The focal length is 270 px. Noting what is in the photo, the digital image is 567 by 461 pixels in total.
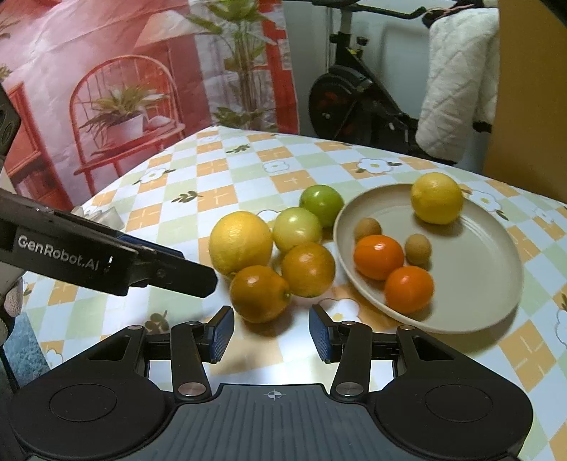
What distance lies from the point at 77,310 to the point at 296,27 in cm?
162.7

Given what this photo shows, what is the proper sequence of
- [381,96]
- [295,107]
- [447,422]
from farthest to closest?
[295,107] → [381,96] → [447,422]

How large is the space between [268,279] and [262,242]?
4.0cm

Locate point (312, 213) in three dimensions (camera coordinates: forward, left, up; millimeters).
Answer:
(249, -27, 16)

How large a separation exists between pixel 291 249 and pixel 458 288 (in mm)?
156

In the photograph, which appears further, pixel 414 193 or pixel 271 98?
pixel 271 98

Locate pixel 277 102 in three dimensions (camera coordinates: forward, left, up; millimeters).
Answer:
(1073, 22, 559)

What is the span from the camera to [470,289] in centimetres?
19.4

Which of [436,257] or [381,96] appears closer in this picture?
[436,257]

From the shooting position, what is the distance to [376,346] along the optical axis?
85mm

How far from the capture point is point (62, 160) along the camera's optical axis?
27.82 inches

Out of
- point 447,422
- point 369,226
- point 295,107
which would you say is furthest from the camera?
point 295,107

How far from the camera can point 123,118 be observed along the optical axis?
0.788m

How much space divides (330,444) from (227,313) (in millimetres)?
98

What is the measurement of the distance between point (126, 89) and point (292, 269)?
94.4 centimetres

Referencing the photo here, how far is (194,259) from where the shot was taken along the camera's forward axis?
0.271m

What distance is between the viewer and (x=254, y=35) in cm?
86.5

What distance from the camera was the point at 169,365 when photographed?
0.176 meters

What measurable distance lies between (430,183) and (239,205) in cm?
23.1

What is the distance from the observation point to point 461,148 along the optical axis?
2.119ft

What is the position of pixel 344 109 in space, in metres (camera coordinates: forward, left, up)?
(1.176, -0.297, 0.587)

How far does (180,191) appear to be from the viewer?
0.394 m

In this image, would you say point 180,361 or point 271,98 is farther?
point 271,98
